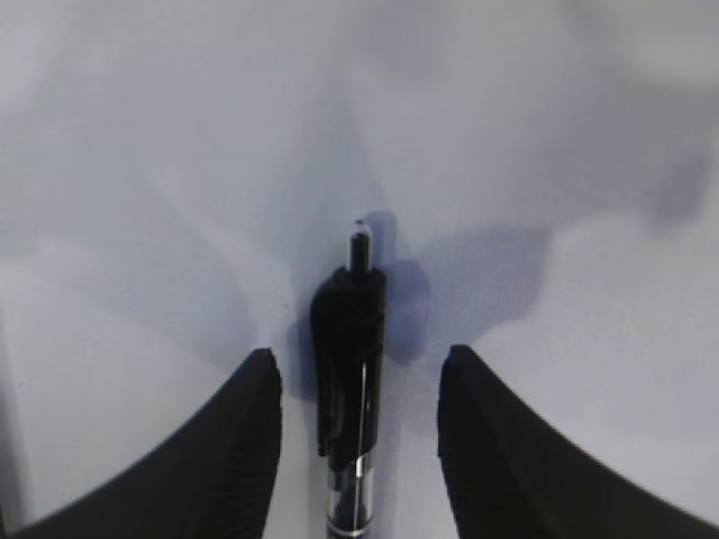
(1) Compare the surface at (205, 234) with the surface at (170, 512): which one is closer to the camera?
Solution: surface at (170, 512)
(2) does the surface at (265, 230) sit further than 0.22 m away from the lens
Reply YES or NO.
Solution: NO
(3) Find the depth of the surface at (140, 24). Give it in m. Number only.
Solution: 0.100
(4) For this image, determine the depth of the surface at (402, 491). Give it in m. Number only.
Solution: 0.143
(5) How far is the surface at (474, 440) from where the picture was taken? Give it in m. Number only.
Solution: 0.091
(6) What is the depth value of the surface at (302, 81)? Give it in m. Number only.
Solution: 0.104
